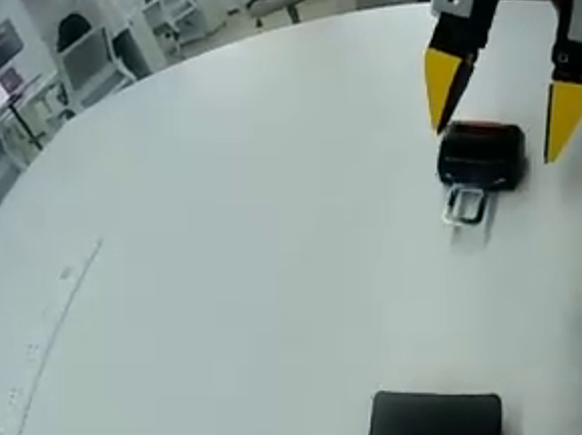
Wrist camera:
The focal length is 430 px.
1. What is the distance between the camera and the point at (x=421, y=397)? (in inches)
5.3 inches.
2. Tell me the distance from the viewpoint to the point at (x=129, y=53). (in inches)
109.8 inches.
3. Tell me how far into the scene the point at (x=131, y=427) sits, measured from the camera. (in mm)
220 millimeters.
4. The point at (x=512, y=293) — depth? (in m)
0.181 meters.
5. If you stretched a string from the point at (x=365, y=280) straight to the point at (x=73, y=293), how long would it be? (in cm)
27.2 centimeters.
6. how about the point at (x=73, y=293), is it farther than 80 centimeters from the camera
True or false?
False.
